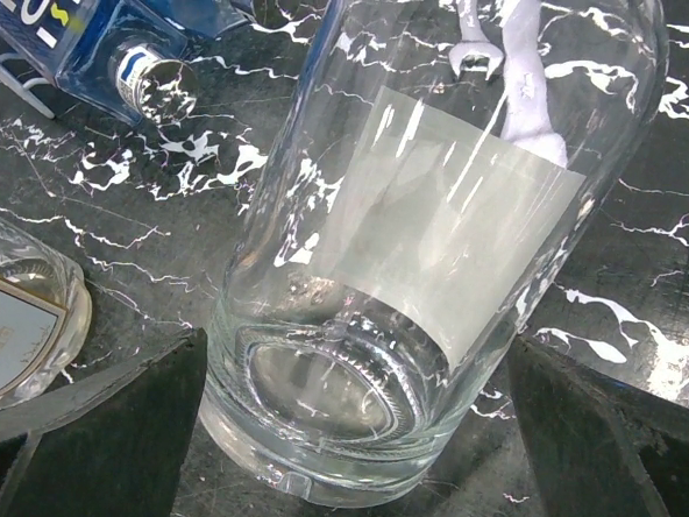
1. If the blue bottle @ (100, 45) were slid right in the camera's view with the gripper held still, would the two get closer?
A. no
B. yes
B. yes
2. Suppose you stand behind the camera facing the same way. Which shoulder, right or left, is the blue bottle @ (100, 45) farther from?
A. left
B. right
B. right
